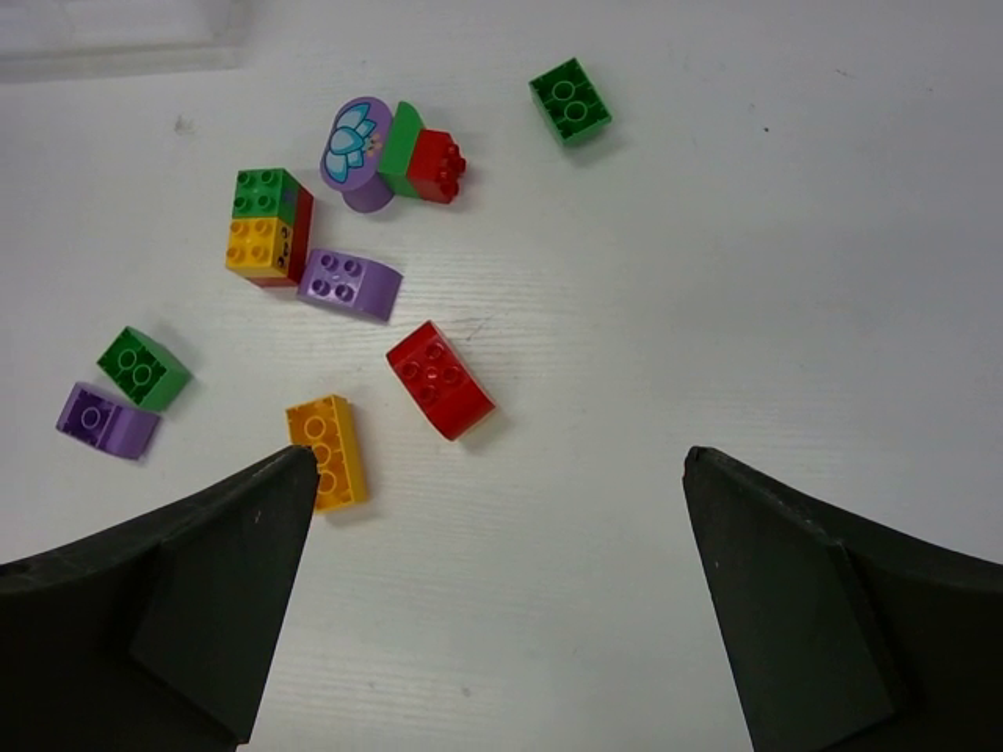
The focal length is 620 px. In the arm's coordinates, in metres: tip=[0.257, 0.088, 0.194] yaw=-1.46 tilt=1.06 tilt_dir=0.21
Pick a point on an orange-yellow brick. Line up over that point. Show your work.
Orange-yellow brick: pixel (322, 426)
Where the gripper would land: (570, 480)
Offset right in the image: about -0.141 m
Offset up in the image: about 0.032 m
Image right, in the arm's axes = (cos(yaw), sin(yaw)) = (cos(-1.46), sin(-1.46)) = (0.111, -0.994)
Image up, in the arm's axes = (-sin(yaw), cos(yaw)) = (0.994, 0.111)
Move = offset right * image right + offset up * image up = -0.141 * (0.111, -0.994) + 0.032 * (0.994, 0.111) = (0.016, 0.144) m
Goal = tip + move = (0.257, 0.088) + (0.016, 0.144) = (0.273, 0.232) m
Length of the move = sqrt(0.016^2 + 0.144^2) = 0.145 m
Lined up before moving (within 0.02 m)? 0.145 >= 0.02, so no
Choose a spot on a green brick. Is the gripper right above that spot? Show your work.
Green brick: pixel (569, 102)
Where the gripper would land: (570, 480)
Offset right in the image: about 0.008 m
Offset up in the image: about 0.219 m
Image right, in the arm's axes = (cos(yaw), sin(yaw)) = (cos(-1.46), sin(-1.46)) = (0.111, -0.994)
Image up, in the arm's axes = (-sin(yaw), cos(yaw)) = (0.994, 0.111)
Move = offset right * image right + offset up * image up = 0.008 * (0.111, -0.994) + 0.219 * (0.994, 0.111) = (0.219, 0.016) m
Goal = tip + move = (0.257, 0.088) + (0.219, 0.016) = (0.476, 0.104) m
Length of the move = sqrt(0.219^2 + 0.016^2) = 0.220 m
Lined up (within 0.02 m)? 0.220 >= 0.02, so no
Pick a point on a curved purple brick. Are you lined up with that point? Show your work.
Curved purple brick: pixel (353, 152)
Where the gripper would land: (570, 480)
Offset right in the image: about -0.120 m
Offset up in the image: about 0.193 m
Image right, in the arm's axes = (cos(yaw), sin(yaw)) = (cos(-1.46), sin(-1.46)) = (0.111, -0.994)
Image up, in the arm's axes = (-sin(yaw), cos(yaw)) = (0.994, 0.111)
Move = offset right * image right + offset up * image up = -0.120 * (0.111, -0.994) + 0.193 * (0.994, 0.111) = (0.179, 0.141) m
Goal = tip + move = (0.257, 0.088) + (0.179, 0.141) = (0.436, 0.229) m
Length of the move = sqrt(0.179^2 + 0.141^2) = 0.228 m
Lined up (within 0.02 m)? 0.228 >= 0.02, so no
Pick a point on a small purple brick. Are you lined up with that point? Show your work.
Small purple brick: pixel (339, 281)
Where the gripper would land: (570, 480)
Offset right in the image: about -0.132 m
Offset up in the image: about 0.118 m
Image right, in the arm's axes = (cos(yaw), sin(yaw)) = (cos(-1.46), sin(-1.46)) = (0.111, -0.994)
Image up, in the arm's axes = (-sin(yaw), cos(yaw)) = (0.994, 0.111)
Move = offset right * image right + offset up * image up = -0.132 * (0.111, -0.994) + 0.118 * (0.994, 0.111) = (0.103, 0.144) m
Goal = tip + move = (0.257, 0.088) + (0.103, 0.144) = (0.360, 0.232) m
Length of the move = sqrt(0.103^2 + 0.144^2) = 0.177 m
Lined up (within 0.02 m)? 0.177 >= 0.02, so no
